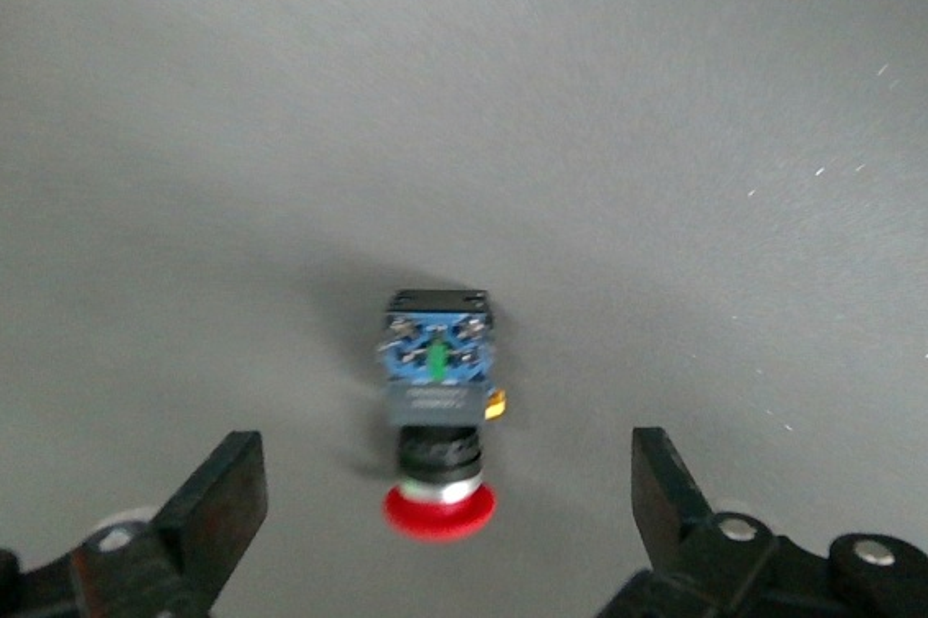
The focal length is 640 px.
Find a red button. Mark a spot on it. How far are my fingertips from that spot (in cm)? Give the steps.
Where the fingertips would meet: pixel (450, 471), depth ~ 16.4 cm
Red button: pixel (438, 507), depth ~ 21.4 cm
Ahead = object depth - fingertip depth = 21.4 - 16.4 = 5.0 cm
Right of the fingertips ~ -0.7 cm
Down from the fingertips ~ 3.1 cm
Distance = sqrt(ahead**2 + right**2 + down**2) = sqrt(5.0**2 + (-0.7)**2 + 3.1**2) = 5.9 cm
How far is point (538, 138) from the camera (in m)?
0.220
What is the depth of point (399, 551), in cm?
24.7
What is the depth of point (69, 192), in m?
0.221
